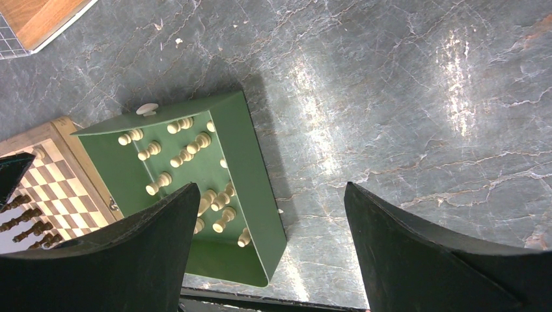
The side of the gripper that the green tray @ (251, 169) is on is the left.
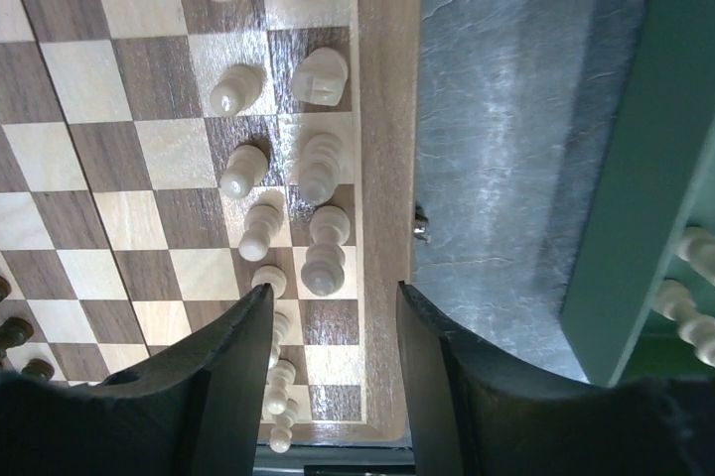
The side of the gripper that the board @ (80, 149) is on is the left.
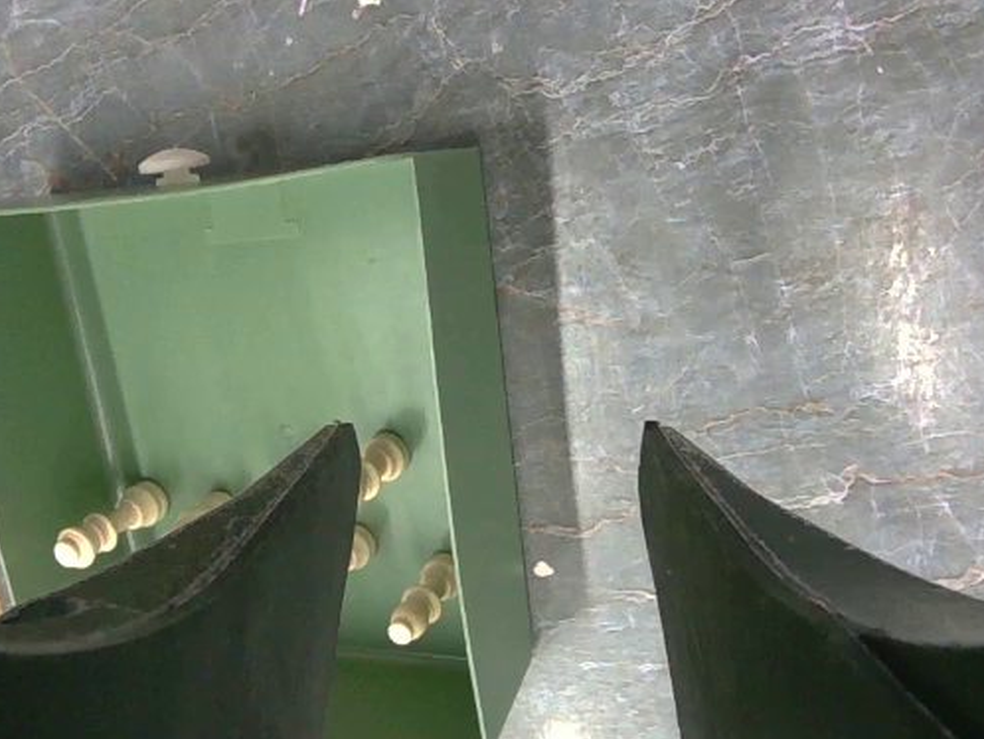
The side of the gripper that the green tray @ (269, 265) is on is the left.
